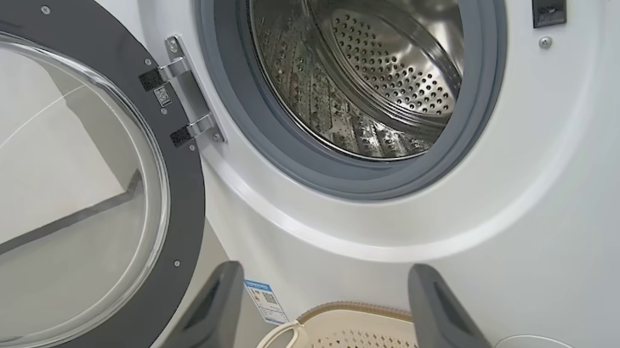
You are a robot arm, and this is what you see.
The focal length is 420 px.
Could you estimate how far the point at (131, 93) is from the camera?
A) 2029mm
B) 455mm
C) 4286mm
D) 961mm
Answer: B
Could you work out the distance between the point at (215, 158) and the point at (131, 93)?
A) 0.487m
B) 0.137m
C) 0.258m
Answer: B
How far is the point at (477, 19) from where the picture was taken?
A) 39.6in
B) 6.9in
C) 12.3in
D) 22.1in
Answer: C
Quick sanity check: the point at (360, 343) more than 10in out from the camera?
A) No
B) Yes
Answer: B
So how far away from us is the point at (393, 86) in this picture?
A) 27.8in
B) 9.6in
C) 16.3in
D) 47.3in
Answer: A
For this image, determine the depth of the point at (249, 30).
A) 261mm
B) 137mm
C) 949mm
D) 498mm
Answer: D
